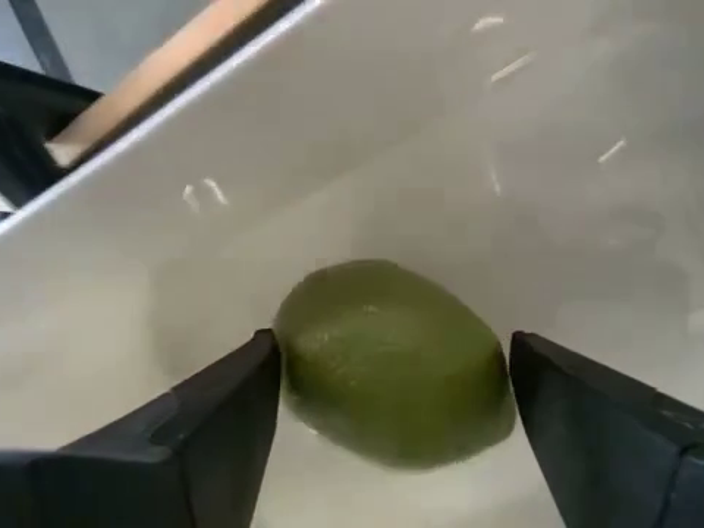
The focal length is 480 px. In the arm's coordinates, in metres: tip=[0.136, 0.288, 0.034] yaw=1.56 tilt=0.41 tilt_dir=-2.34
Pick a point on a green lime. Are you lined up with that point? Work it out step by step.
Green lime: pixel (392, 382)
Where the gripper would land: (398, 351)
Offset right in the image ≈ 0.001 m
Offset up in the image ≈ -0.004 m
Image right, in the arm's axes = (cos(yaw), sin(yaw)) = (cos(1.56), sin(1.56)) = (0.011, 1.000)
Image up, in the arm's axes = (-sin(yaw), cos(yaw)) = (-1.000, 0.011)
Move = offset right · image right + offset up · image up = 0.001 · (0.011, 1.000) + (-0.004) · (-1.000, 0.011) = (0.004, 0.001) m
Target = tip + move = (0.136, 0.288) + (0.004, 0.001) = (0.140, 0.289) m
Length of the move = √(0.004² + 0.001²) = 0.004 m
Lined up (within 0.02 m)? 0.004 < 0.02, so yes
